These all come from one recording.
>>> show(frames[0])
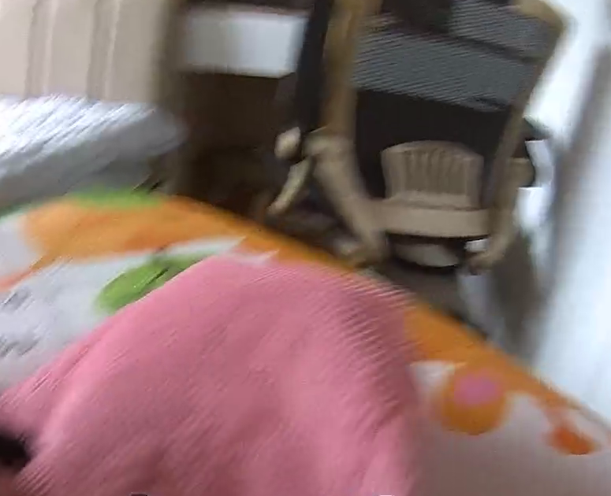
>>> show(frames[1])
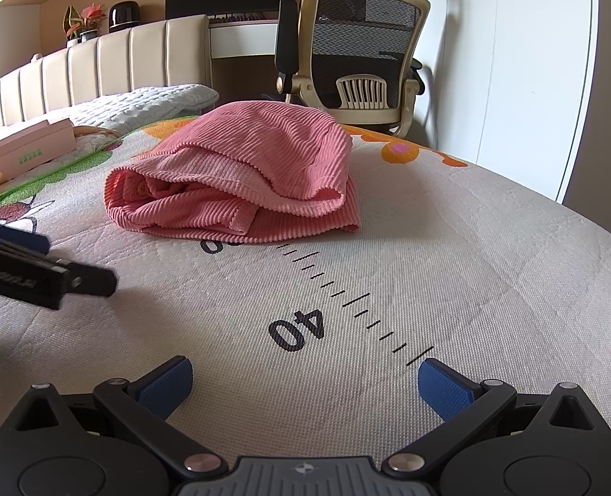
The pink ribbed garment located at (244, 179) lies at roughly 228 mm from the camera.
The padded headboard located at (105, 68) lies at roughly 1276 mm from the camera.
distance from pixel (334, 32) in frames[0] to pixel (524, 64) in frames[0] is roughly 391 mm
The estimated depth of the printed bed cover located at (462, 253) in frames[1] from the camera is 221 mm.
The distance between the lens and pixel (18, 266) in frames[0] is 456 mm.
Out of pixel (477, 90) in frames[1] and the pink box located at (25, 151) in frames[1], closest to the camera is the pink box located at (25, 151) in frames[1].
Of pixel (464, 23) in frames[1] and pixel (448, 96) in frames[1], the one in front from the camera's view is pixel (464, 23) in frames[1].
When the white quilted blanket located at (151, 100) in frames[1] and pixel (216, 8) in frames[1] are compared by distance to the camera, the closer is the white quilted blanket located at (151, 100) in frames[1].
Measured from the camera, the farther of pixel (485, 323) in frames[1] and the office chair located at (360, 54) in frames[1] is the office chair located at (360, 54) in frames[1].
